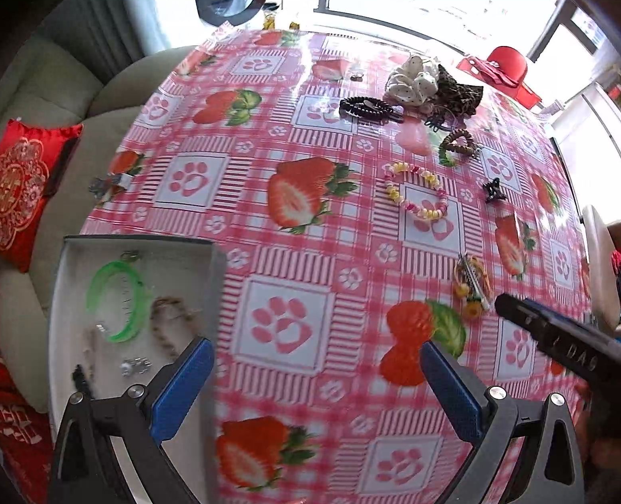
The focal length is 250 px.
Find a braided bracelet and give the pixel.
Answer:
(169, 322)

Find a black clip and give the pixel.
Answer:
[78,379]

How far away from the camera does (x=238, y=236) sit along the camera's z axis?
0.692ft

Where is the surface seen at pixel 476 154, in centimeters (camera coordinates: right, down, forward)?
(22.4, -13.8, 26.2)

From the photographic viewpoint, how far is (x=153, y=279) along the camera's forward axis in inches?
7.43

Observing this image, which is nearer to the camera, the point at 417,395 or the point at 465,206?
the point at 417,395

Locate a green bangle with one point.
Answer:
(112, 298)

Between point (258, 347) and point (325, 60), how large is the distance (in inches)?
16.42

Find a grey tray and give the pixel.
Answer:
[217, 275]

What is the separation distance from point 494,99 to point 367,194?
0.430 m

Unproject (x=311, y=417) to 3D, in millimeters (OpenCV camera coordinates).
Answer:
(0, 130, 164)

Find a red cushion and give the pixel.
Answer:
[17,187]

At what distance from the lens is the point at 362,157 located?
9.59 inches

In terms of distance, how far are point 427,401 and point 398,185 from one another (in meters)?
0.208

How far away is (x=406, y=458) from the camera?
150 mm

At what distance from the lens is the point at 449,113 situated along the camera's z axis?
0.282 metres

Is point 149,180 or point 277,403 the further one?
point 149,180

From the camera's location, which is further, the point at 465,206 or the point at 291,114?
the point at 291,114

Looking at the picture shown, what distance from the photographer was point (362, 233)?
21.5cm

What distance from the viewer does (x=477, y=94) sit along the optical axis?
27.8cm

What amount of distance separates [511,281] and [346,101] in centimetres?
28.7

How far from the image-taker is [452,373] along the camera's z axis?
7.5 centimetres
